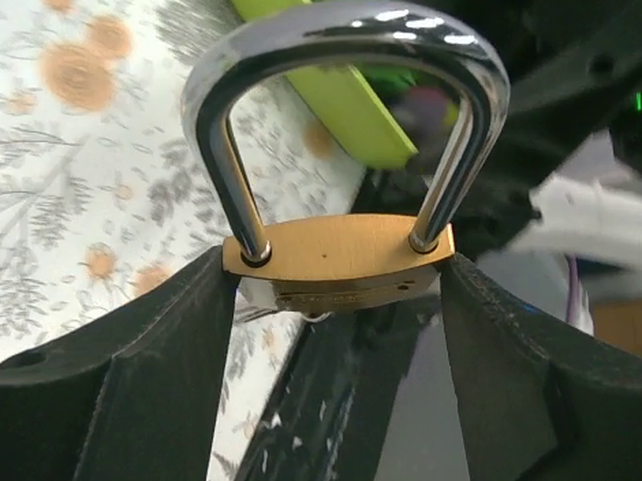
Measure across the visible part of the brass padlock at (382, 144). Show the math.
Physical span: about 5.2 cm
Opposite edges: (215, 187), (505, 114)
Span in pixels = sqrt((505 - 215)^2 + (187 - 114)^2) = 299 px
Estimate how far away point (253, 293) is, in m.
0.136
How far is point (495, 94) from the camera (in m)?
0.080
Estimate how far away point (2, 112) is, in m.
0.293
